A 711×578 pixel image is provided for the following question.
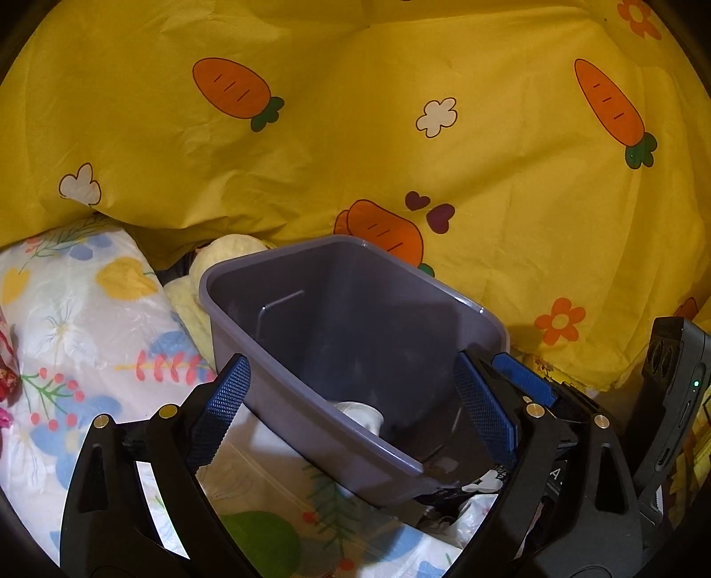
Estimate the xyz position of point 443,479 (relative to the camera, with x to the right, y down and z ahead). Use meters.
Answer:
(0.043, 0.093, 0.098)

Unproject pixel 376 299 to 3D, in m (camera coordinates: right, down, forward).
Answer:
(0.031, 0.021, 0.349)

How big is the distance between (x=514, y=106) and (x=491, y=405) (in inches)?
14.45

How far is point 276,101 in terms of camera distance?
0.344 metres

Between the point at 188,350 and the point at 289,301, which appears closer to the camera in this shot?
the point at 188,350

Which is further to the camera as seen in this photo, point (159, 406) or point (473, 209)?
point (473, 209)

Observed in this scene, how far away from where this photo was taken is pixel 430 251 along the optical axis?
1.368 feet

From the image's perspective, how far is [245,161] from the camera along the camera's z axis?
1.282ft

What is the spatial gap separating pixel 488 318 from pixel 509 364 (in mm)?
123

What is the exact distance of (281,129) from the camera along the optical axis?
15.30 inches

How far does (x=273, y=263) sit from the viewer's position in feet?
0.797

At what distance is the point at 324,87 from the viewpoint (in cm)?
36.1

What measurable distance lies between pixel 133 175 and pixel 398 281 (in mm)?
375

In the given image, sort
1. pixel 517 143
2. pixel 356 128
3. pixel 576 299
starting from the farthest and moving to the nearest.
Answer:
pixel 356 128 → pixel 576 299 → pixel 517 143

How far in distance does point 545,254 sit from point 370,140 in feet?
1.019

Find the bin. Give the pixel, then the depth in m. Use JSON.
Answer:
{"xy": [356, 311], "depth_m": 0.367}

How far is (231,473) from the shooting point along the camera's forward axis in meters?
0.137

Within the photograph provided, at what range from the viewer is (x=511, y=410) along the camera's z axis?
0.066 m
